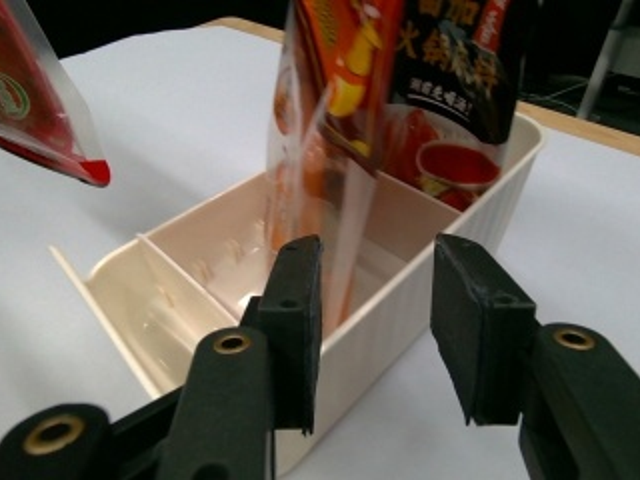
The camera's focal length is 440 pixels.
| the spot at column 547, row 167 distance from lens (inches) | 14 |
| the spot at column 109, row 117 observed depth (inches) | 18 |
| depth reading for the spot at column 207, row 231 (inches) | 11 |
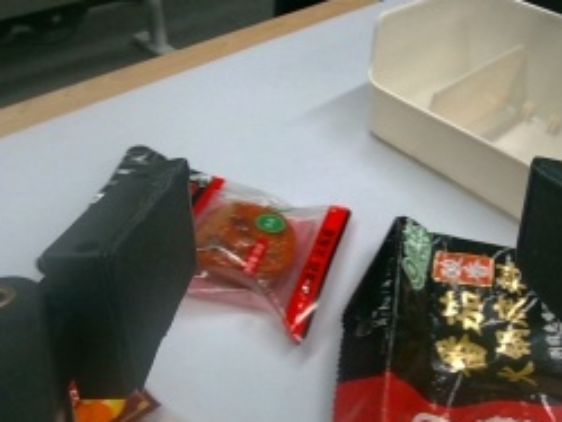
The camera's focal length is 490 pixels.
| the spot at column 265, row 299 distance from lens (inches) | 10 |
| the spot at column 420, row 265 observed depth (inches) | 10 |
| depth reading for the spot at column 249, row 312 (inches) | 11 |
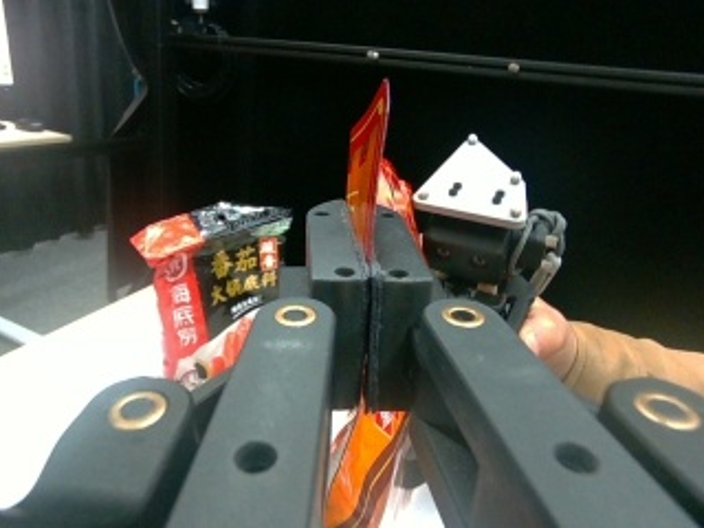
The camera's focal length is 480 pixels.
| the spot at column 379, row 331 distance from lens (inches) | 3 |
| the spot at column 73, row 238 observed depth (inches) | 98 |
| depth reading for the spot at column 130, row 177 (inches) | 58 |
